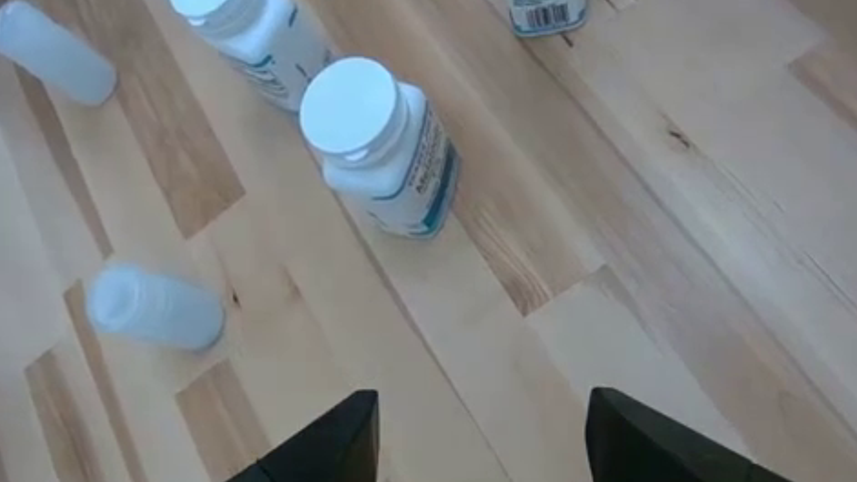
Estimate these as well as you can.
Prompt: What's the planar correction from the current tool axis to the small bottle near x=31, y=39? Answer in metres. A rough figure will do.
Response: left 0.24 m, then up 0.09 m

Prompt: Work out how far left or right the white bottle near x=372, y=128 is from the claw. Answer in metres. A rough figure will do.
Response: left 0.03 m

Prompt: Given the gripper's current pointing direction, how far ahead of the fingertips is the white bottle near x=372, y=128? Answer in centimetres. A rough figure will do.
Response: 13 cm

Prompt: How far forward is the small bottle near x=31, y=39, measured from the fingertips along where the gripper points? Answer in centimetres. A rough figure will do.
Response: 27 cm

